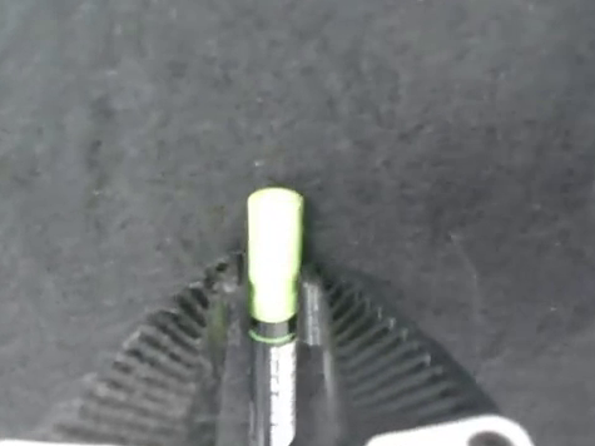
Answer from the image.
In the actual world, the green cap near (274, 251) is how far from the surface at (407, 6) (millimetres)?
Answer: 51
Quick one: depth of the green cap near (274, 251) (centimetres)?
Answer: 11.2
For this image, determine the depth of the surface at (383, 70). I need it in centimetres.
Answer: 9.9
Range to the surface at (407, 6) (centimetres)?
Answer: 9.4
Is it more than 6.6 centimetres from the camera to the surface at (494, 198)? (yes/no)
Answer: yes
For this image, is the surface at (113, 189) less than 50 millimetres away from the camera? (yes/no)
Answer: no
